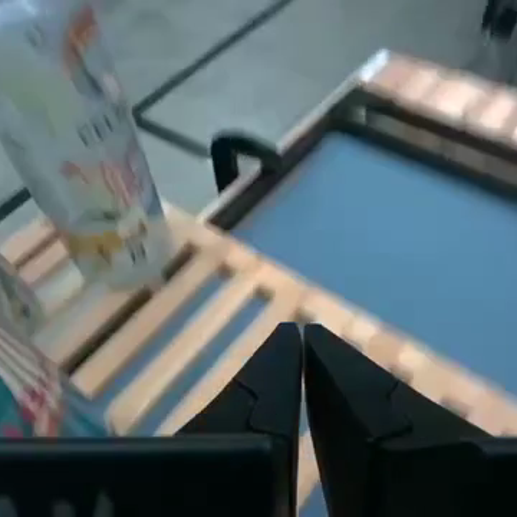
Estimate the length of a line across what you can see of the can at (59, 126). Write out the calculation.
Physical span ≈ 5.2 cm
Edges: (10, 157), (122, 89)
Span in the image = √((122 - 10)² + (157 - 89)²) = 131 px
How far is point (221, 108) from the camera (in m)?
1.96
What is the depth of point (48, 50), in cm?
16.5
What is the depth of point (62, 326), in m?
0.24
